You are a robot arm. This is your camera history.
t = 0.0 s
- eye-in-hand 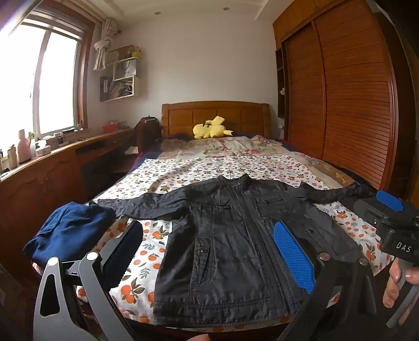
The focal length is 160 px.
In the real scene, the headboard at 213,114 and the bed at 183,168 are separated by 127.2 cm, point to point.
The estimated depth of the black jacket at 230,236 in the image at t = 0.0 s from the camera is 43.4 cm.
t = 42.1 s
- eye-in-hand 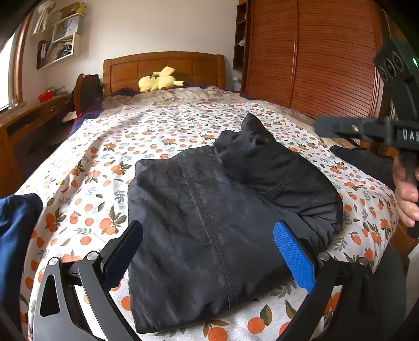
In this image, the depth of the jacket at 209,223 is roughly 19.9 cm.
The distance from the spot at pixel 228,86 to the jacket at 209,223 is 219.6 cm.
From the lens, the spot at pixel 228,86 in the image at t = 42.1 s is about 195.7 cm away.
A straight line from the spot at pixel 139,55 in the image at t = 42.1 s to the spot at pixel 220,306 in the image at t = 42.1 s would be 208.4 cm long.
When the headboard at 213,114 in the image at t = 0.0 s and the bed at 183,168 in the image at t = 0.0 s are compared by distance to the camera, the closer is the bed.
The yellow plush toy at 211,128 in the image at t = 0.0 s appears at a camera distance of 189.4 cm.
